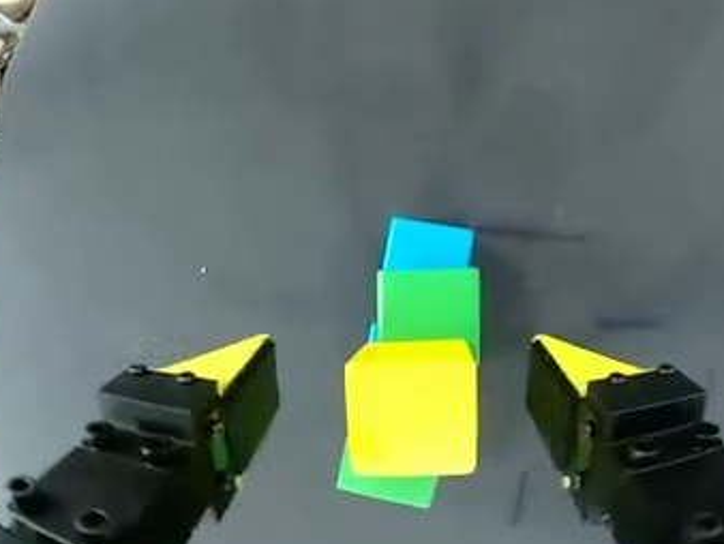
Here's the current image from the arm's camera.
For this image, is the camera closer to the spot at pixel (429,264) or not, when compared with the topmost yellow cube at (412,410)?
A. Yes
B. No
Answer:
B. No
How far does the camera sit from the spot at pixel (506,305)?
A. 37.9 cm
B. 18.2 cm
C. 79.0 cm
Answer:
B. 18.2 cm
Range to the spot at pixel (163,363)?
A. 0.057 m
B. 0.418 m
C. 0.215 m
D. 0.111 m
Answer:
C. 0.215 m
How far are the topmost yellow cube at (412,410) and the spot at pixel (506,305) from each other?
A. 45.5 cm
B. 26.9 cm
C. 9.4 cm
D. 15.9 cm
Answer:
C. 9.4 cm
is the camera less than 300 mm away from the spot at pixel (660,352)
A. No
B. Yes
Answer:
B. Yes
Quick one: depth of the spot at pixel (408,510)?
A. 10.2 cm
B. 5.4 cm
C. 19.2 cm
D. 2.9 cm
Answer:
C. 19.2 cm
